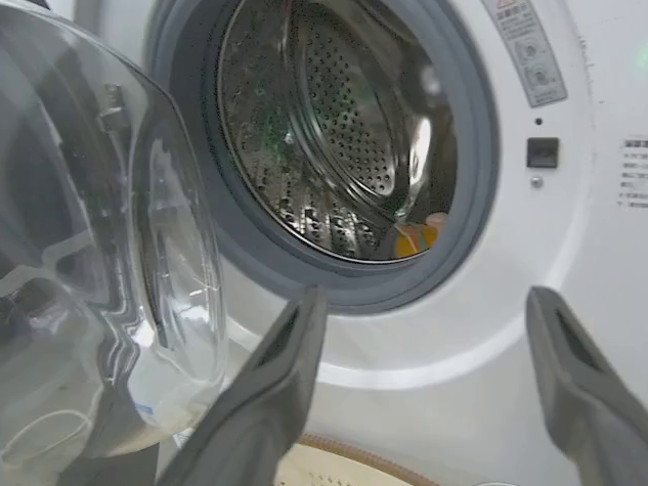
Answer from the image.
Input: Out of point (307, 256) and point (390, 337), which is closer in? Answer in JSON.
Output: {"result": "point (390, 337)"}
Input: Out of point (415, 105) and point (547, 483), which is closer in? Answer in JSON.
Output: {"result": "point (547, 483)"}
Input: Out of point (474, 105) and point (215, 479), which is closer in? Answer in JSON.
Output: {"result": "point (215, 479)"}
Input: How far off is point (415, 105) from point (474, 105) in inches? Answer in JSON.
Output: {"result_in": 17.1}
